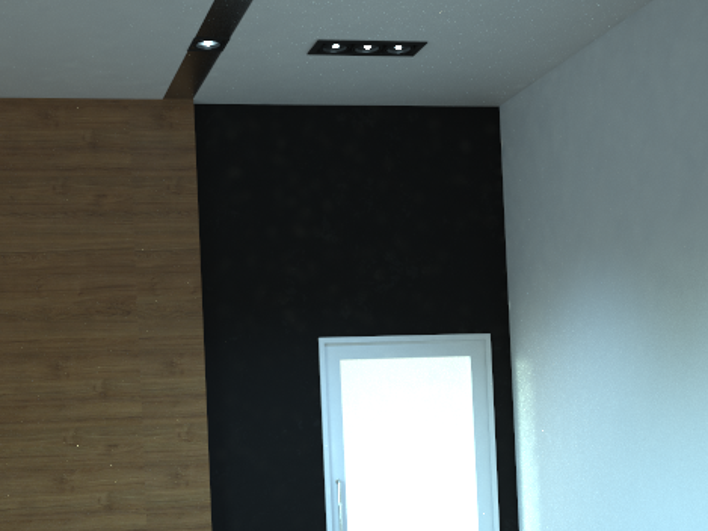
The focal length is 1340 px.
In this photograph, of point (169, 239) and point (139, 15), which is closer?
point (139, 15)

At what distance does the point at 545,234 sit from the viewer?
344 inches

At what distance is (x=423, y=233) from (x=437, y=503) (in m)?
1.82

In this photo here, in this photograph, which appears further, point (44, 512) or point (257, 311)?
point (257, 311)

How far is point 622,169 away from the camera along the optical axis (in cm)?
779

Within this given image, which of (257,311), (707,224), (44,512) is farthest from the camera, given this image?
(257,311)

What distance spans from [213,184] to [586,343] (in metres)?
2.59

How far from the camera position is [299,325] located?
8.84m

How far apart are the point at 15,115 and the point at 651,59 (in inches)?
150

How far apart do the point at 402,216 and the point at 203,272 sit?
142 cm

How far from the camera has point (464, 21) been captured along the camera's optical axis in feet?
25.1

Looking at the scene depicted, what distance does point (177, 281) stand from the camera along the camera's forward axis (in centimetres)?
856

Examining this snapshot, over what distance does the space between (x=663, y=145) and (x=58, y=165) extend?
364 centimetres

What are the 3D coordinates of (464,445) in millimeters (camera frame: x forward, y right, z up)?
(9069, 744, -1217)

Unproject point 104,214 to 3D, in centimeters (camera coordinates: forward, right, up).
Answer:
(849, -158, 32)

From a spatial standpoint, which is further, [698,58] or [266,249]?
[266,249]

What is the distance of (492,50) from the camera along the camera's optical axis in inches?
323

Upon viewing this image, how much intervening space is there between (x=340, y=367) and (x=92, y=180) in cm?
202

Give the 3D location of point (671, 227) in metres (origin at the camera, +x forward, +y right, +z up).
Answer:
(7.28, 1.64, 0.19)

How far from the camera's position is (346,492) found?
879cm

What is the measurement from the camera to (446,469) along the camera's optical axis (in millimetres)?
9008

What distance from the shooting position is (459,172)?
9.32 meters

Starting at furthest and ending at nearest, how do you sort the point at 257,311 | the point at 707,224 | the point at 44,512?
the point at 257,311 → the point at 44,512 → the point at 707,224
